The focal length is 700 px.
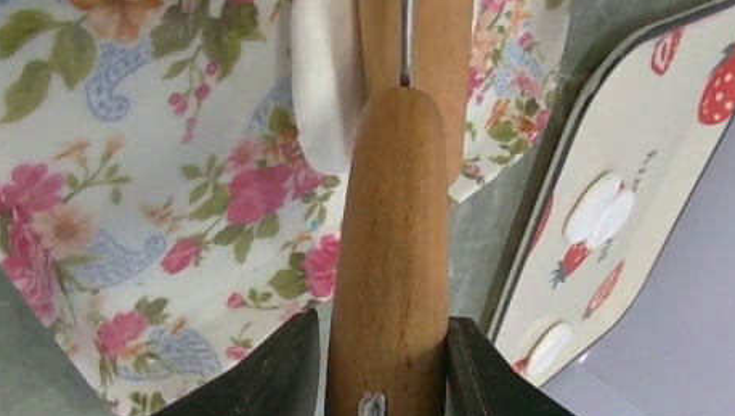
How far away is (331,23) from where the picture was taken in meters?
0.201

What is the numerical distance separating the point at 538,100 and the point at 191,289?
0.167 metres

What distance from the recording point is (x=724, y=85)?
0.512 m

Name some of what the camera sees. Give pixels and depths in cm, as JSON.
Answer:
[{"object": "soft white dough", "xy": [318, 34], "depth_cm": 20.2}]

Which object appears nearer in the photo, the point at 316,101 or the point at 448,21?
the point at 448,21

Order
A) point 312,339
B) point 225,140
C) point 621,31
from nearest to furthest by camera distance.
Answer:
point 312,339
point 225,140
point 621,31

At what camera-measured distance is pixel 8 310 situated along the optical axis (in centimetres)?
19.2

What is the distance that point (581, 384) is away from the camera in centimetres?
77.6

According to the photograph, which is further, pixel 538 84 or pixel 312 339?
pixel 538 84

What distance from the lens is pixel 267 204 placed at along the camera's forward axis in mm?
237

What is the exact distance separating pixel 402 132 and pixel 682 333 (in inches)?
24.68

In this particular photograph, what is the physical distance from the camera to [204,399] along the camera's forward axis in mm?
96

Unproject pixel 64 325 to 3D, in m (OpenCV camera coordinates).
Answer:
(-0.081, 0.031, 0.189)

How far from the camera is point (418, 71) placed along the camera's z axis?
177 millimetres

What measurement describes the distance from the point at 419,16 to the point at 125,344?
0.456 feet

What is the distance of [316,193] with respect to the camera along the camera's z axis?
0.252 metres

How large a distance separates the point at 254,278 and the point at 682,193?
1.467ft

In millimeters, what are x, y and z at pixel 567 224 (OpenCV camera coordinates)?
(129, 10, 442)
